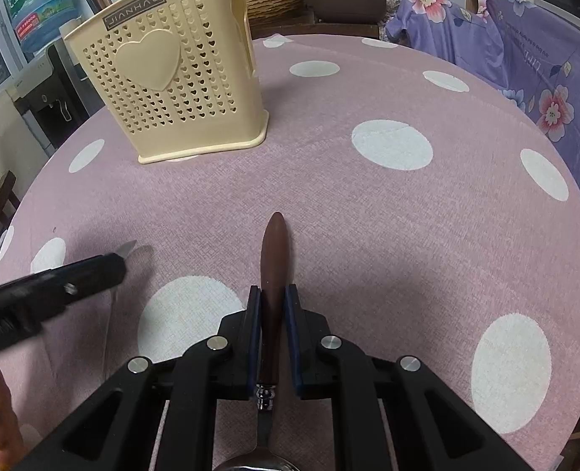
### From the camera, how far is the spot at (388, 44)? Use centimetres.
Roughly 36.5 cm.

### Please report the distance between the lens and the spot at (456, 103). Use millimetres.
Estimated at 227 mm.

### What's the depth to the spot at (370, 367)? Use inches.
Roughly 2.7 in.

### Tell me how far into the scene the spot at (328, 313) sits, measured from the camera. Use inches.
Its depth is about 5.0 in.

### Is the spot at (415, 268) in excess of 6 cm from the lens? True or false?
true

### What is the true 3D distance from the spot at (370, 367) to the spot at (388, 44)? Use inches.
20.7 in

